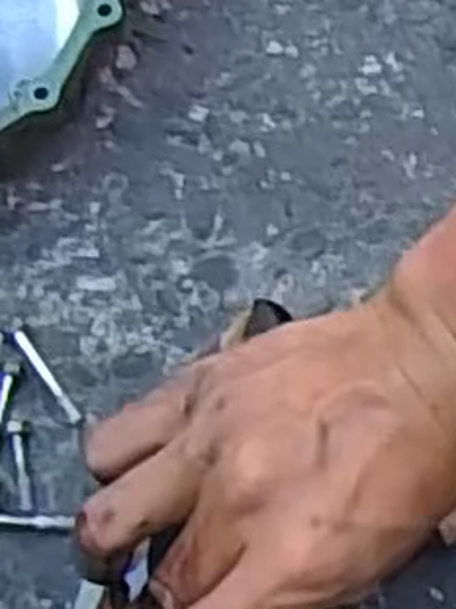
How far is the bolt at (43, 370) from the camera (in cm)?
52.5
